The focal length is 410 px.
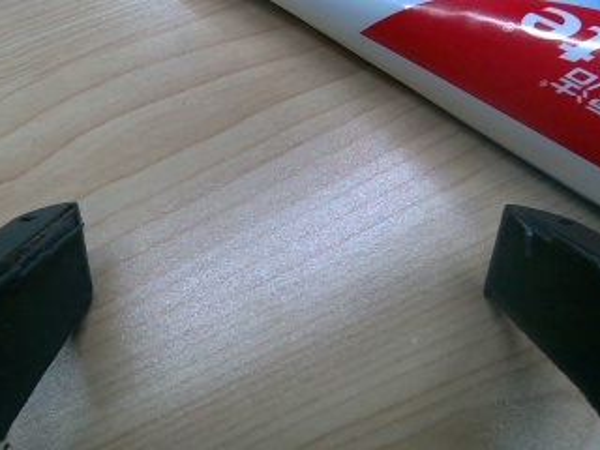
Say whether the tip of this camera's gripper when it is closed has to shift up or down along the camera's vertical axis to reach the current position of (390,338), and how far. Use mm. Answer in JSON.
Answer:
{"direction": "down", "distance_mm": 25}

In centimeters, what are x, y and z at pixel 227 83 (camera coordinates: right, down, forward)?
(-2.2, -4.3, 12.1)

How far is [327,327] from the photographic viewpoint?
97 millimetres

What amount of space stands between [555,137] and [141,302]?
0.106 metres

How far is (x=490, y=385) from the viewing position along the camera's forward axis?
9.7 centimetres

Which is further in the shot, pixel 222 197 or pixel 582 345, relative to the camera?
pixel 222 197

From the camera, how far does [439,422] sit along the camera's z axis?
3.64 inches

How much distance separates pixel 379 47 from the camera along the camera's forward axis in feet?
0.370

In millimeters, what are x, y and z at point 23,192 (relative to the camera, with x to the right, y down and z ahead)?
(-73, -9, 101)

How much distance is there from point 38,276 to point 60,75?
79 millimetres

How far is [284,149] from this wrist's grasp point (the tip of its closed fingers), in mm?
24

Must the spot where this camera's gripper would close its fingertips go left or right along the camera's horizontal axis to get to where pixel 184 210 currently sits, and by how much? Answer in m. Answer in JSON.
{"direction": "left", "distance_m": 0.030}

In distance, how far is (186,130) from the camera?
4.46 inches

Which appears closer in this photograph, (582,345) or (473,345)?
(582,345)

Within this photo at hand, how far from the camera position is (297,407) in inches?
3.54

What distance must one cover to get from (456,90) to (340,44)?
0.139 ft

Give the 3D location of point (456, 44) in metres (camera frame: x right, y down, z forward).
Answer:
(0.038, -0.044, 0.103)

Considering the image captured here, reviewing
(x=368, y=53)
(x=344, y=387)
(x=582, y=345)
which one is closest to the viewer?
(x=582, y=345)

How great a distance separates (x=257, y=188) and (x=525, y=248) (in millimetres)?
63

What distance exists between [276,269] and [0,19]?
12.1cm

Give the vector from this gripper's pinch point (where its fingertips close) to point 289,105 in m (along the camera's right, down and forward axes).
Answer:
(-0.003, -0.037, 0.008)

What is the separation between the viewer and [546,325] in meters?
0.075

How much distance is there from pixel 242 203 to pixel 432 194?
0.051m

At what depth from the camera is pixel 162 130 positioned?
112 mm

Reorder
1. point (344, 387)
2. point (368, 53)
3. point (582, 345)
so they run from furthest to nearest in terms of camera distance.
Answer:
1. point (368, 53)
2. point (344, 387)
3. point (582, 345)

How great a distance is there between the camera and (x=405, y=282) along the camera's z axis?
104 millimetres
